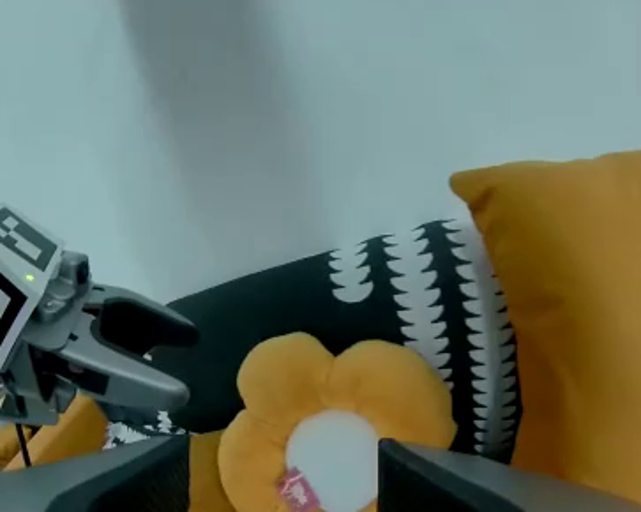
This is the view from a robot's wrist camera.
As the crow flies, the surface at (491, 239) to the surface at (87, 316) is twenty-nine centimetres.
Depth comparison of the surface at (516, 239) and the surface at (232, 311): the farther is the surface at (232, 311).
Along the camera's viewing axis, the surface at (87, 316) is fourteen centimetres out.
Straight-line distance, the surface at (230, 316) to the surface at (281, 175): twenty-one centimetres.
